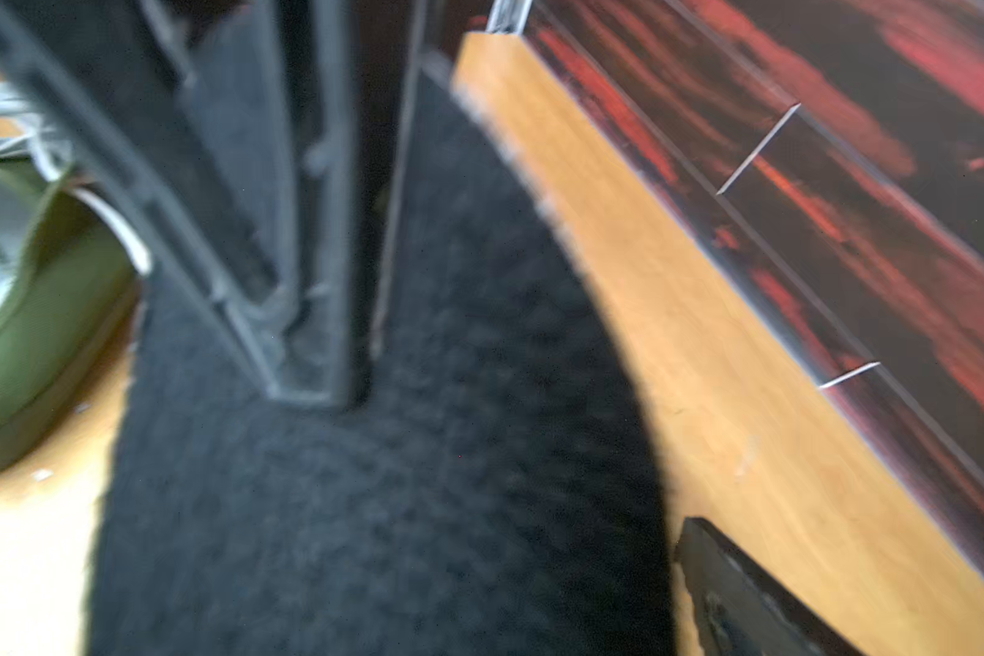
the black insole alignment move from the tool axis = Left 3.2 centimeters / up 3.5 centimeters
depth of the black insole = 5.9 centimeters
